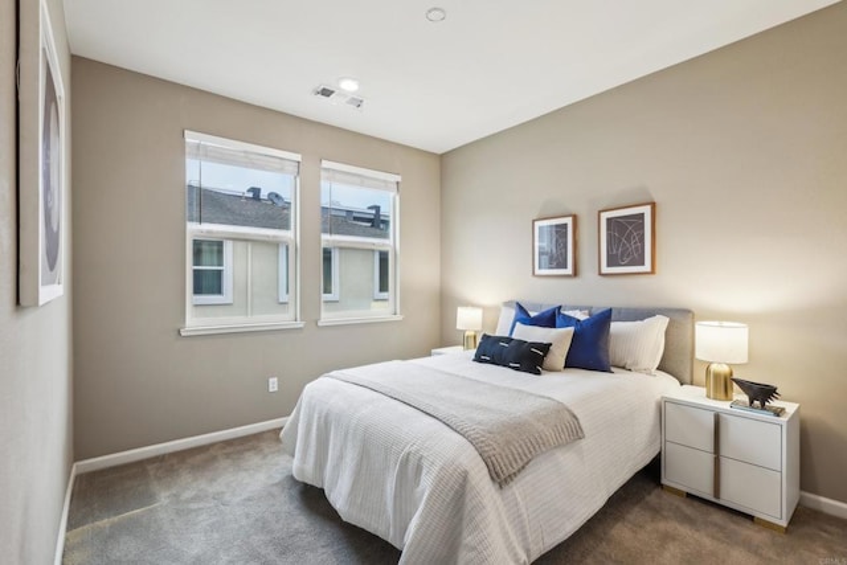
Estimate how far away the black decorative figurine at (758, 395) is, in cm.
219.1
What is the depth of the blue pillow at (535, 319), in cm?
314.8
